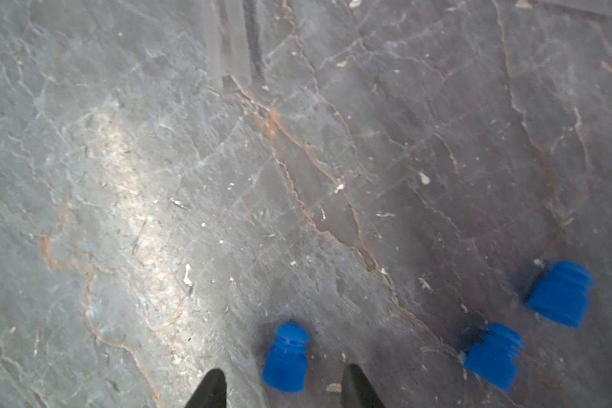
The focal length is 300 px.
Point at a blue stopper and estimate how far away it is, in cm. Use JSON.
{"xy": [284, 369], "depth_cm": 11.7}
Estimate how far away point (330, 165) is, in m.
0.122
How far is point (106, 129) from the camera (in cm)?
12.0
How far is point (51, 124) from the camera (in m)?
0.120
